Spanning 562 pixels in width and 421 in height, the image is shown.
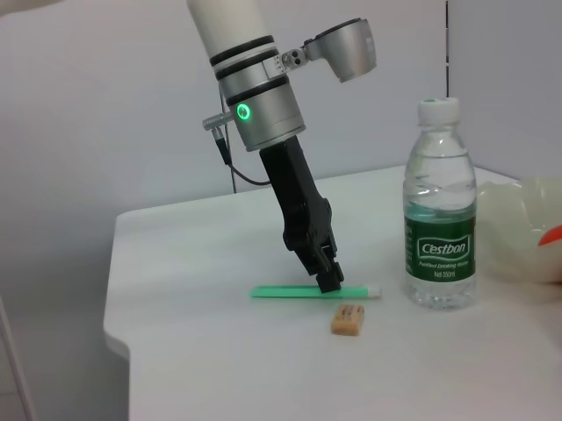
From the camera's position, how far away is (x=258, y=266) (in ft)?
1.952

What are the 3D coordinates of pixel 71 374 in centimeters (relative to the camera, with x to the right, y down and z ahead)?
(-37.2, 28.1, 92.8)

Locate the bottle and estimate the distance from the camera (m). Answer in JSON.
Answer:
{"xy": [440, 210], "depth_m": 0.438}

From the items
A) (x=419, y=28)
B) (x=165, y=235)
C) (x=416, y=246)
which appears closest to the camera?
(x=416, y=246)

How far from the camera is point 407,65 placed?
3.032 ft

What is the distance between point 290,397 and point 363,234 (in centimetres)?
32.5

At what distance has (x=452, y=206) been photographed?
1.431 ft

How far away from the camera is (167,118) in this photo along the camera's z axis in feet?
2.777

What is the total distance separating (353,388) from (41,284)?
0.664 m

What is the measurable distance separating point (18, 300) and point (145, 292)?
0.425 metres

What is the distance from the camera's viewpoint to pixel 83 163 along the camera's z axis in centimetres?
83.2

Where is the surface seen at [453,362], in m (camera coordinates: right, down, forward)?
(0.122, 0.111, 0.392)

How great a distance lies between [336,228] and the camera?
693mm

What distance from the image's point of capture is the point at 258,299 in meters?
0.515

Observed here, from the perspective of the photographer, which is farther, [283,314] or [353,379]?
[283,314]

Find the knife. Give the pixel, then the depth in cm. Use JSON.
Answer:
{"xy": [281, 291], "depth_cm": 51.4}

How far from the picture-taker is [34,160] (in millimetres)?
812

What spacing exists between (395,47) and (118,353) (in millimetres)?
684

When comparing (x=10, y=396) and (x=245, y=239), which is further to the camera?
(x=10, y=396)

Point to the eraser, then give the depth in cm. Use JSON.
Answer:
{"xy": [349, 318], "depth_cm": 44.1}
